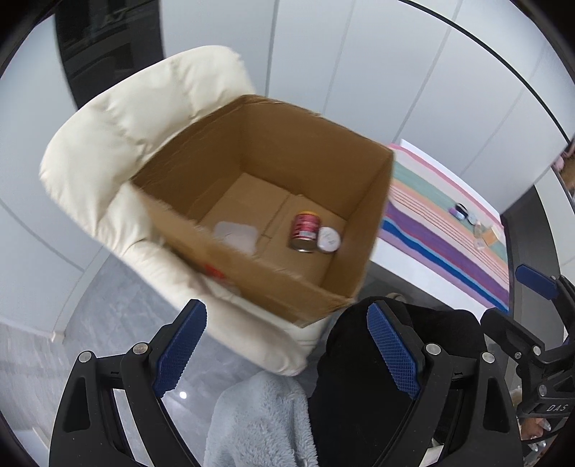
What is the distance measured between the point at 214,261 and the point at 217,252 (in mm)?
46

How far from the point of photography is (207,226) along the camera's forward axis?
1.437ft

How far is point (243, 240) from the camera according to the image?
1.264ft

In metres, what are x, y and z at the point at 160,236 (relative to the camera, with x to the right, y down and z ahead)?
(-0.216, -0.012, 0.338)

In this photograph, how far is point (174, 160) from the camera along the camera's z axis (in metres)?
0.283

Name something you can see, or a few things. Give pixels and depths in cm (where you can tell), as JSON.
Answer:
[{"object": "open cardboard box", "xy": [201, 230], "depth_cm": 20.2}, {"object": "light blue fleece", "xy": [259, 424]}, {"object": "small white-lidded jar", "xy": [329, 240], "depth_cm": 44.4}, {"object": "red can", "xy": [304, 232], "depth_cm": 39.7}, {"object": "striped cloth", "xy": [442, 237], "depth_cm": 46.7}, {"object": "clear plastic tub", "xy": [235, 235]}]

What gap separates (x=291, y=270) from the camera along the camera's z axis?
419 millimetres

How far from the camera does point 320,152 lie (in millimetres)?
381

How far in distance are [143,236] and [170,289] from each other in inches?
4.53

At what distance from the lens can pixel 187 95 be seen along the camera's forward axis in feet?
1.173

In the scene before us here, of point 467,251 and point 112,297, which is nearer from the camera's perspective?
point 467,251

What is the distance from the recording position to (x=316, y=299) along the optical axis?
0.696ft

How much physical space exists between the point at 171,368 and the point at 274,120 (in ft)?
1.332

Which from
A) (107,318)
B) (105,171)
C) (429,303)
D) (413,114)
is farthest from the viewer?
(413,114)

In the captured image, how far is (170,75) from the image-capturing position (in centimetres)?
30.1

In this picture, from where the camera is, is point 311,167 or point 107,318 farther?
point 107,318

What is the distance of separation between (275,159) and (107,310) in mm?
888

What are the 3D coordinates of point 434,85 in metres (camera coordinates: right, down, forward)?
(0.732, -0.778, 0.686)
